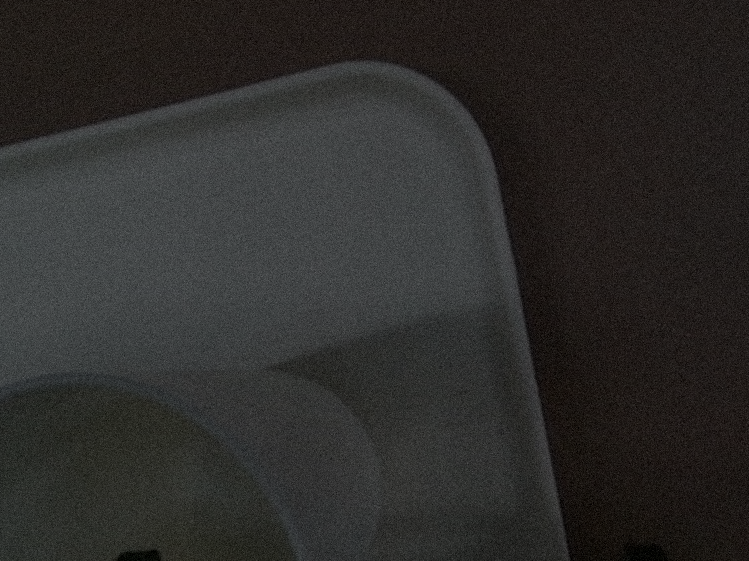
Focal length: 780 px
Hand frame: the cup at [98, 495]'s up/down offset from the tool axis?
up by 1.0 cm
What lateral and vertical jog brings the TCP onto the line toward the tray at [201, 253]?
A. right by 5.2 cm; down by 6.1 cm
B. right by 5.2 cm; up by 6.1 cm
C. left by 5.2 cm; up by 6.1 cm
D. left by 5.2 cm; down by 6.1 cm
C. left by 5.2 cm; up by 6.1 cm
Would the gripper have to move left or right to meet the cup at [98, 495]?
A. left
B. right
A. left
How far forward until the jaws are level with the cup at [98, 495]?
1.1 cm
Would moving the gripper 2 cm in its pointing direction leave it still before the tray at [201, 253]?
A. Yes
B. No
A. Yes
